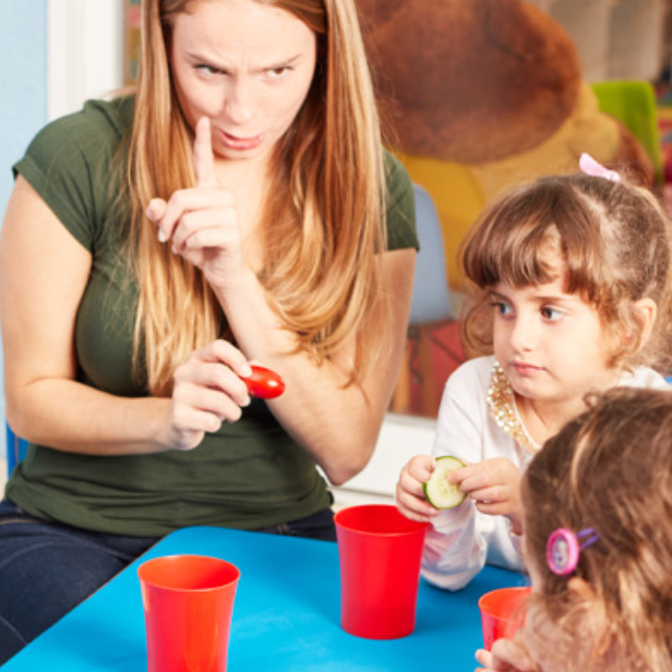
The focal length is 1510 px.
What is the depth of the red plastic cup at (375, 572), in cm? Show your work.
Edges: (381, 504), (381, 640)
Actual size ≈ 12.5 cm
Size in pixels = 640 − 504 = 136 px
Distance from the camera = focal length × actual size / size in pixels = 1510 × 12.5 / 136 = 138.8 cm
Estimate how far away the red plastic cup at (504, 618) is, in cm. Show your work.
Edges: (490, 590), (490, 650)
Actual size ≈ 5.0 cm
Size in pixels = 650 − 590 = 60 px
Distance from the camera = focal length × actual size / size in pixels = 1510 × 5.0 / 60 = 125.8 cm
